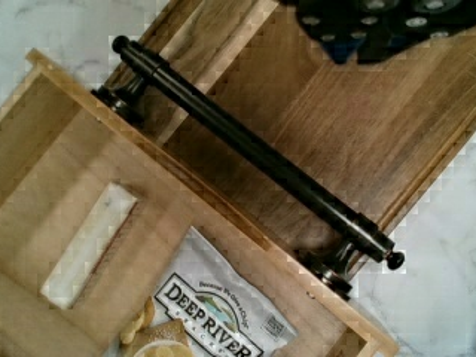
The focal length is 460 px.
Query: Teleop here, how wide is the butter so I can set the jaws?
a) 0.046 m
b) 0.031 m
c) 0.068 m
Result: b
Query: I'm trying to figure out if the cutting board or the drawer handle is closer to the camera. Which?
a) the drawer handle
b) the cutting board
Result: a
Query: How far does the butter extend at its longest?
a) 0.220 m
b) 0.118 m
Result: b
